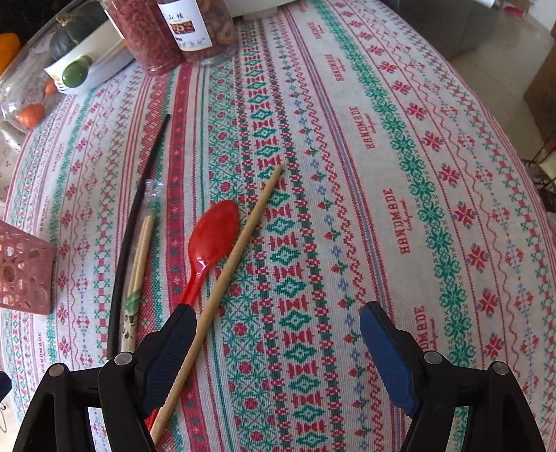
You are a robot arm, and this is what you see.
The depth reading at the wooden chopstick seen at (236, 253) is 142 mm.
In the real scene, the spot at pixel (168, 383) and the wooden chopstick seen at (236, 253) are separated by 82 mm, point to point.
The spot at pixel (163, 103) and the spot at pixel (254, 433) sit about 266 mm from each other.
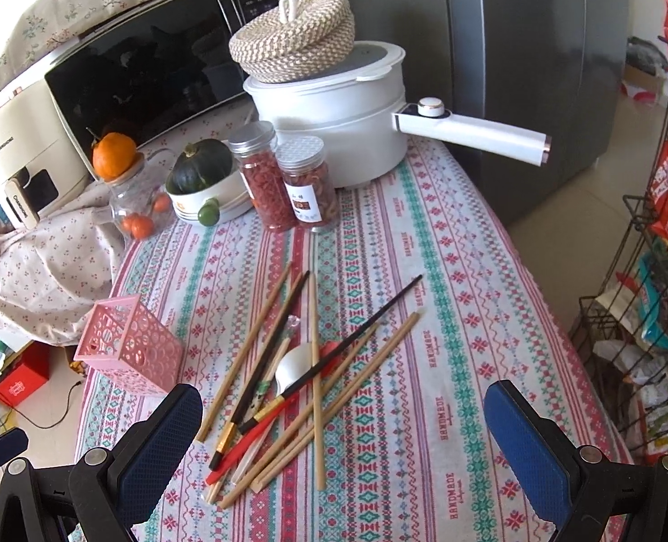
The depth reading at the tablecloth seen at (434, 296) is 344 mm.
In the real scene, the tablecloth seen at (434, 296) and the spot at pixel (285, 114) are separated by 291 mm, point to point.
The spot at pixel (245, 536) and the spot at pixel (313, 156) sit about 393 mm from each other.
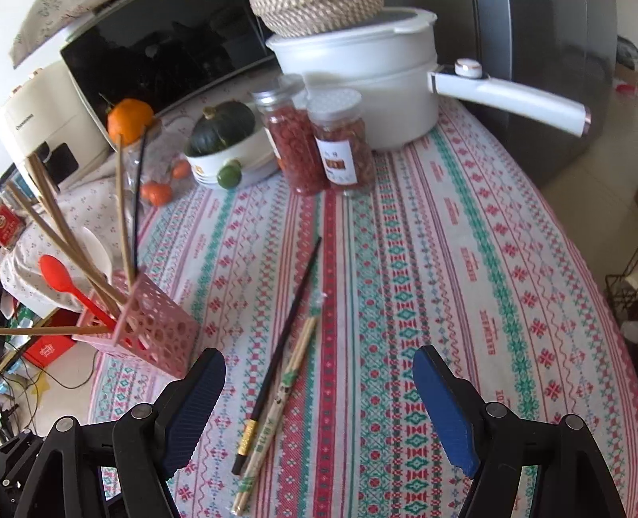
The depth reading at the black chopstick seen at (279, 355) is 250 mm.
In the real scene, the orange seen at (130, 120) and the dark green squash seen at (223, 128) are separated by 158 mm, point to point.
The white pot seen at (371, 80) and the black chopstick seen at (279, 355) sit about 310 mm from each other.
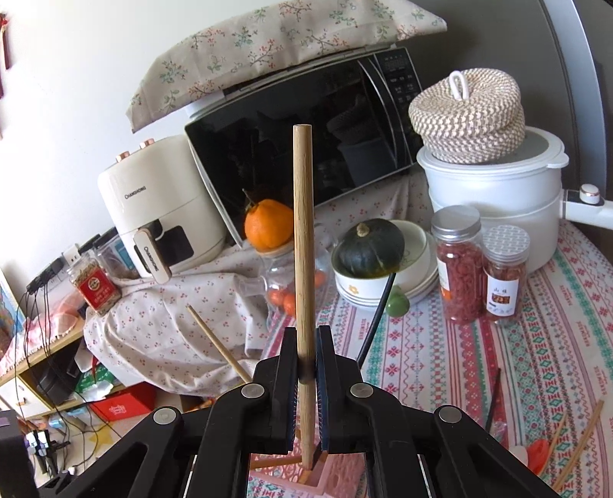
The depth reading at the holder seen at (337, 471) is 172 mm.
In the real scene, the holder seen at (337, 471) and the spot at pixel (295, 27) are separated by 591 mm, point to point.
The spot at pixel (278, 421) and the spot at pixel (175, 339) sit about 584 mm from each other.
